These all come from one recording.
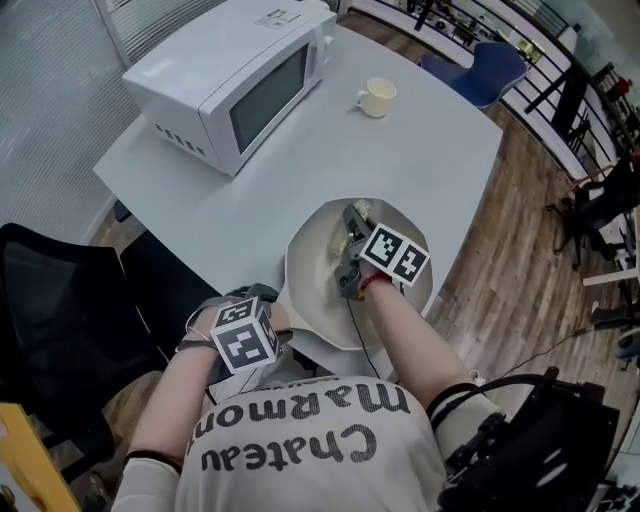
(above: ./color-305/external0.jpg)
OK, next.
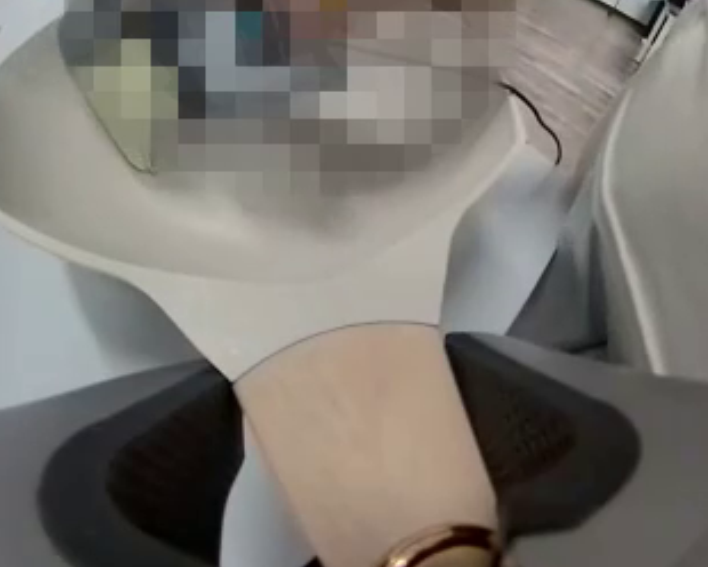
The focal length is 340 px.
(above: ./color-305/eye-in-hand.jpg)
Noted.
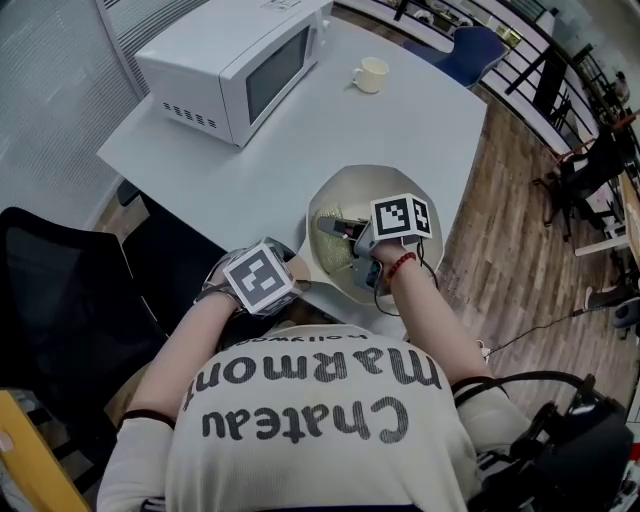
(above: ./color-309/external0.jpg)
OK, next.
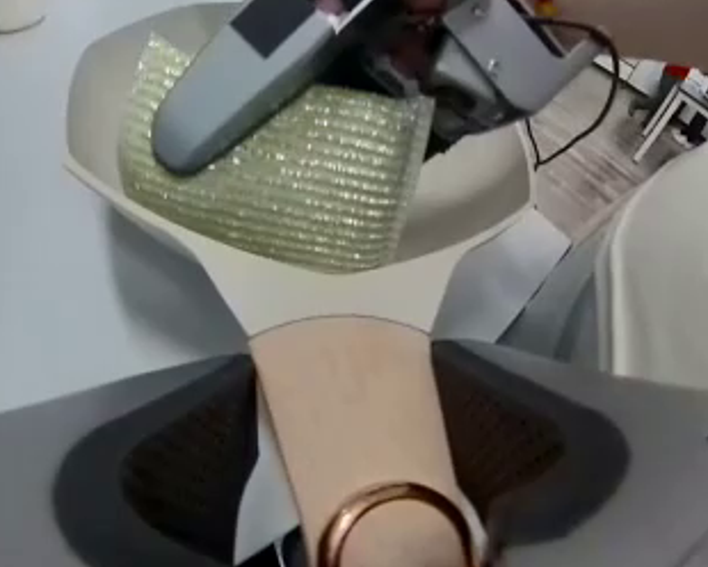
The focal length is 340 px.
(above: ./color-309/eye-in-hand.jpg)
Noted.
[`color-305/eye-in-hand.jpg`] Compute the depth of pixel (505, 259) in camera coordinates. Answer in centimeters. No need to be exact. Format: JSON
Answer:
{"estimate_cm": 23}
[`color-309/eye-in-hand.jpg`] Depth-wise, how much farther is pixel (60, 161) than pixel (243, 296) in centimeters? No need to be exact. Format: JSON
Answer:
{"estimate_cm": 11}
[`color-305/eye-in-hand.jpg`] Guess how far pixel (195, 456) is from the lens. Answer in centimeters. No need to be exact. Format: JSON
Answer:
{"estimate_cm": 9}
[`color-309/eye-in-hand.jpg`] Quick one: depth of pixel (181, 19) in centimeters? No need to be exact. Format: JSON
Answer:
{"estimate_cm": 21}
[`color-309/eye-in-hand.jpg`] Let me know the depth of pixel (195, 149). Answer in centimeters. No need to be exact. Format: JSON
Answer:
{"estimate_cm": 10}
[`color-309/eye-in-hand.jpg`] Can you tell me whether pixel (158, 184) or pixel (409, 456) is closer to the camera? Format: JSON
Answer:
{"estimate": "pixel (409, 456)"}
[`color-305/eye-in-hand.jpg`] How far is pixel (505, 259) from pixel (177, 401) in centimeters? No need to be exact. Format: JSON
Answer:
{"estimate_cm": 21}
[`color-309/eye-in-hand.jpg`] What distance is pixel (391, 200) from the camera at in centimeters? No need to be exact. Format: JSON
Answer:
{"estimate_cm": 12}
